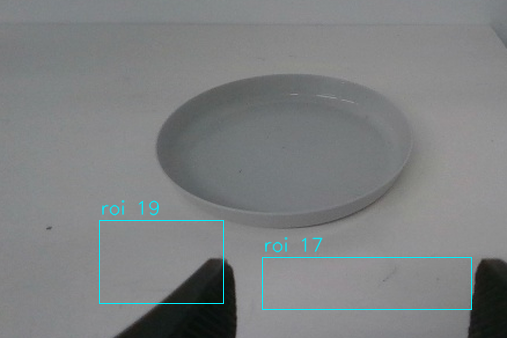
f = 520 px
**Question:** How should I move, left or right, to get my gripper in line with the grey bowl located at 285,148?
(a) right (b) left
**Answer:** b

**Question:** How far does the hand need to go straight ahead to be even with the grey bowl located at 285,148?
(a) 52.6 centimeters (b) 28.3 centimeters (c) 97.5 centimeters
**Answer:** b

